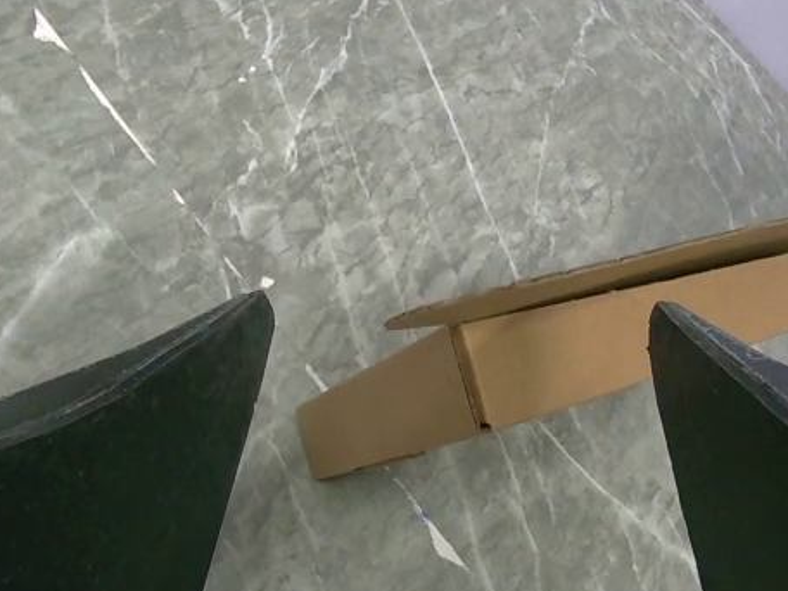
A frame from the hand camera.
Operator: If this photo were flipped top-to-bottom, on which side would the box located at (529,349) appear, left or right?
Robot: Right
Operator: If the camera turned away from the box located at (529,349) by mistake, from which edge of the view would the box located at (529,349) leave, left or right?
Robot: Right
